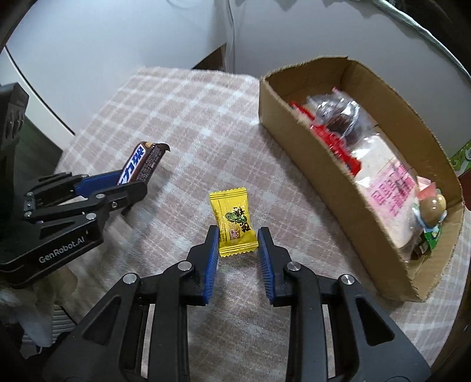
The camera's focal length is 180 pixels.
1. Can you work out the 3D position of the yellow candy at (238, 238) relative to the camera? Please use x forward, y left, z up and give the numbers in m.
(0.119, -0.001, -0.035)
